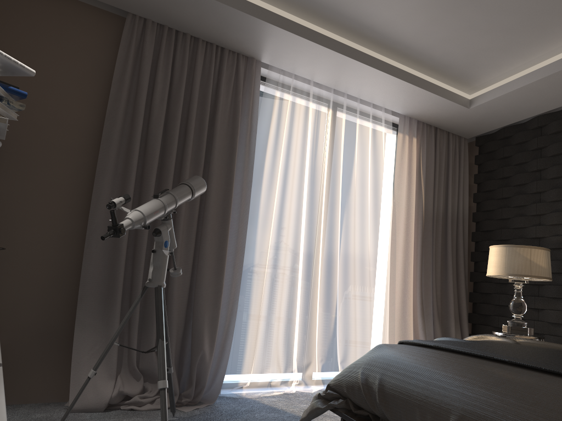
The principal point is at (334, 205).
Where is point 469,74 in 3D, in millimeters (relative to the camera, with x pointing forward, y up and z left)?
(4060, 1102, -1140)

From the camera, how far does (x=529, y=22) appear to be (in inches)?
127

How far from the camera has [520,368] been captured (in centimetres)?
171

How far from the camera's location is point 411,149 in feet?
15.2

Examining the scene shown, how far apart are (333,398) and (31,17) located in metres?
2.87

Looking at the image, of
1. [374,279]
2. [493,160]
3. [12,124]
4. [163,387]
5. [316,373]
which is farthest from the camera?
[493,160]

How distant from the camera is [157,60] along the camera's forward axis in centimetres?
333

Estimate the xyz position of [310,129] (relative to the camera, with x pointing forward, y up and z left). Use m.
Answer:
(3.96, 0.62, 0.19)

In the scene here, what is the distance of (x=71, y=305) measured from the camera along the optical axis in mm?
2955

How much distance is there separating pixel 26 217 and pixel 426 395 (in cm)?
250

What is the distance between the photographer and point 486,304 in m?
4.52

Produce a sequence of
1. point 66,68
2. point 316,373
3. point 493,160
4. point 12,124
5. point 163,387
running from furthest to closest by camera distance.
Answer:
point 493,160 → point 316,373 → point 66,68 → point 12,124 → point 163,387

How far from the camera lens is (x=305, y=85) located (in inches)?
159

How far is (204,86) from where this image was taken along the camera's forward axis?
3.49 m

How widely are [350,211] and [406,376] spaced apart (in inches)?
91.7

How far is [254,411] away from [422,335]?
1.79 m

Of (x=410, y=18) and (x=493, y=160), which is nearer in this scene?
(x=410, y=18)

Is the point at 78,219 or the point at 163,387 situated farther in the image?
the point at 78,219

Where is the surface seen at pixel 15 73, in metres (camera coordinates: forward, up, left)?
(2.06, 0.56, 1.36)

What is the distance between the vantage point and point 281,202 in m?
3.82

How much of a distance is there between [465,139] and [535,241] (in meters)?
1.44

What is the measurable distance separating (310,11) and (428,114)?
168cm

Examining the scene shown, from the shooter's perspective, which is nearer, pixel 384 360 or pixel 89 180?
pixel 384 360
